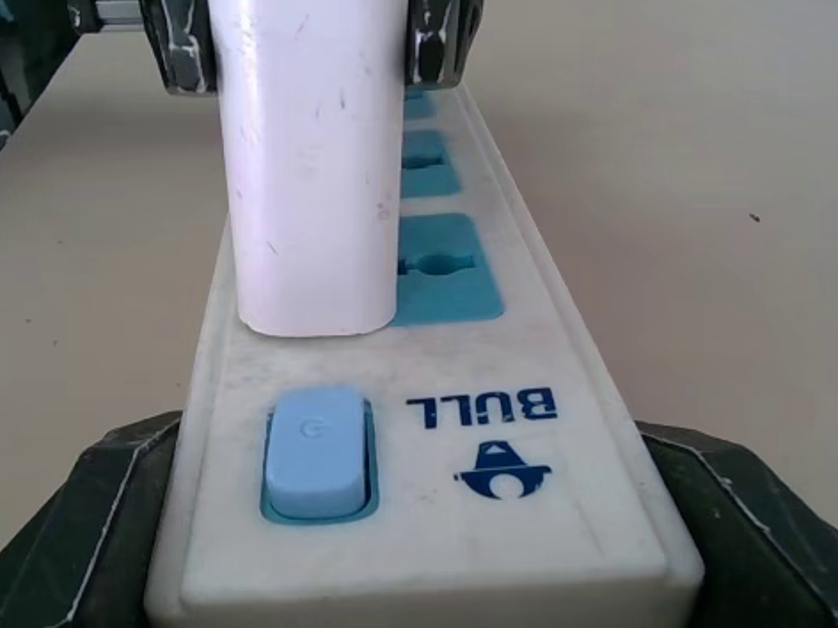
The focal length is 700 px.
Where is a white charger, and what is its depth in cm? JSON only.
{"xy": [306, 157], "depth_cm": 8.6}
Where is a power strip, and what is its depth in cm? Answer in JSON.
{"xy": [496, 529], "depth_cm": 7.1}
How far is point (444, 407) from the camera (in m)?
0.085
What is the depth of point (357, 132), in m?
0.084
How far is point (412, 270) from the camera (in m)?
0.108
